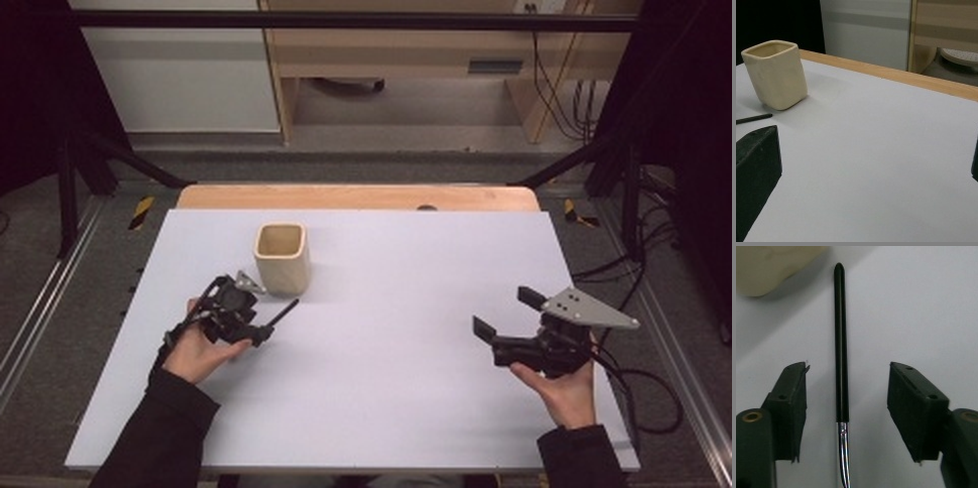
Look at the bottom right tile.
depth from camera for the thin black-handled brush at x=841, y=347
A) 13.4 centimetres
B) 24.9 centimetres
A

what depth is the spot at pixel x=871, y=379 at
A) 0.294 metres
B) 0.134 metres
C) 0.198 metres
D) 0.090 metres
B

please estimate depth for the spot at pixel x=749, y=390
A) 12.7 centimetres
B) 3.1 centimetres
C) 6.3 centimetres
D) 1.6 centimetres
A

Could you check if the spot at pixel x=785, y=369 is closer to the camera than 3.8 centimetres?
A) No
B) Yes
A

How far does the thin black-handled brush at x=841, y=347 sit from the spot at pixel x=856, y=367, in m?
0.015 metres

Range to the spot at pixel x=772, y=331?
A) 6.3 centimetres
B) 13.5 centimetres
B

